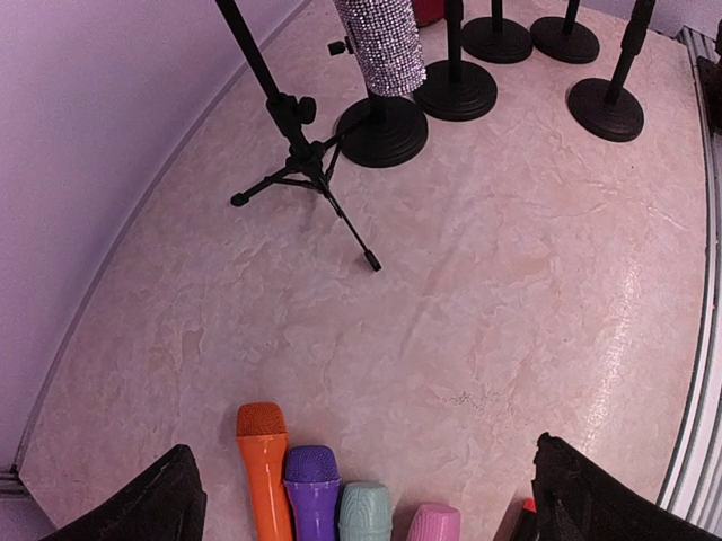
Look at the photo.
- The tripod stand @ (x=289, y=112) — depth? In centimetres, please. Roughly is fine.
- about 29 cm
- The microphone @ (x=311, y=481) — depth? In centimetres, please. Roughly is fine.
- about 29 cm
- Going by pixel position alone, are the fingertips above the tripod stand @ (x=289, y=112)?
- no
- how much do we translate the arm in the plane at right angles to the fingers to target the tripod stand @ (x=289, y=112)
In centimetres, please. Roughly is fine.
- 6 cm left / 7 cm up
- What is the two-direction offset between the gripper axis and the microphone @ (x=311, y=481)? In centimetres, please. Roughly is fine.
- 4 cm left / 19 cm down
